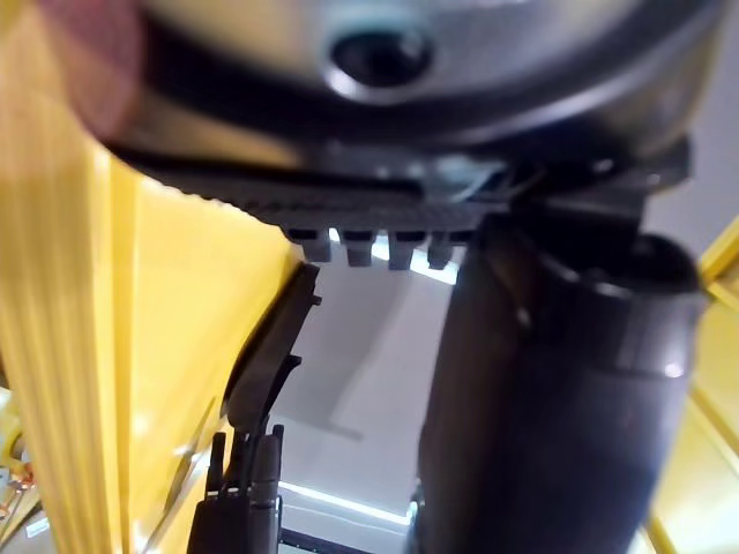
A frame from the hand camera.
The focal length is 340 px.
What margin of depth does point (58, 351) have over point (461, 319) (cm)? Roughly is fine. Spell it out.
=> Six centimetres.
What margin of depth does point (125, 230) have over point (7, 118) (cm)? Roughly is fine. Spell it out.
=> Three centimetres.
